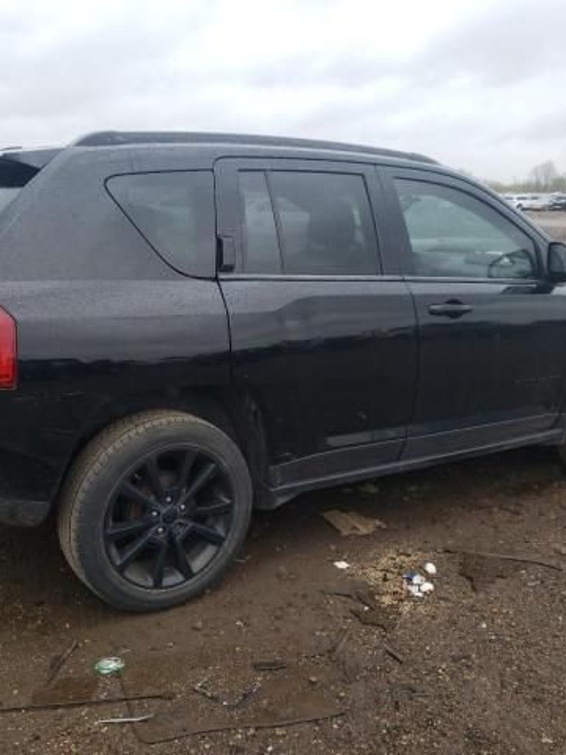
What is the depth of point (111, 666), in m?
2.898
